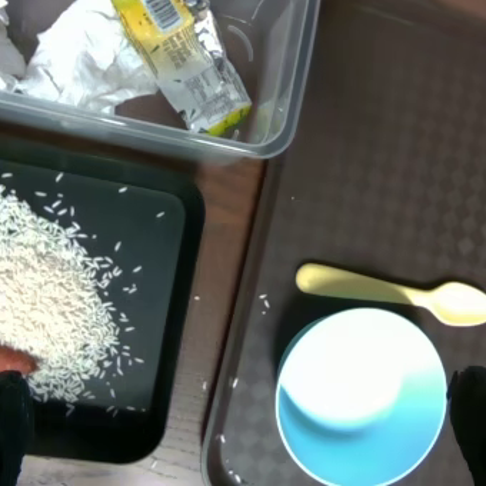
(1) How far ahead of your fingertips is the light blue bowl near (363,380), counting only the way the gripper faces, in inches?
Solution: 7.6 in
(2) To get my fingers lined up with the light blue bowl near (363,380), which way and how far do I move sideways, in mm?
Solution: Right: 95 mm
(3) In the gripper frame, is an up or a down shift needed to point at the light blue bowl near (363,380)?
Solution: Down
